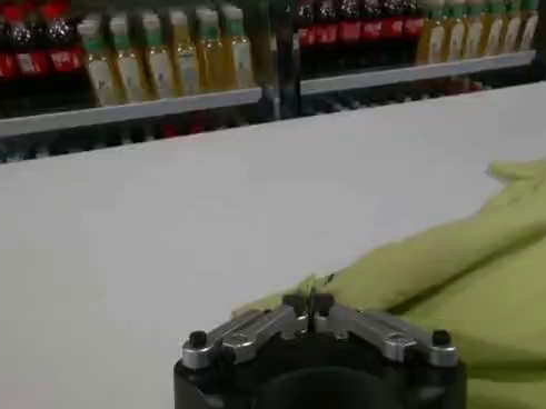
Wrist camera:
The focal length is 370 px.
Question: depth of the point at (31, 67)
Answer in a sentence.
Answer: Looking through the camera, the point at (31, 67) is about 88.8 centimeters away.

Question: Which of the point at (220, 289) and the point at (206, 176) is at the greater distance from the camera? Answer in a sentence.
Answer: In this photo, of the point at (220, 289) and the point at (206, 176), the more distant one is the point at (206, 176).

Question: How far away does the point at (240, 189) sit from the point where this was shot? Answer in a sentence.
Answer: The z-distance from the camera to the point at (240, 189) is 39.1 centimeters.

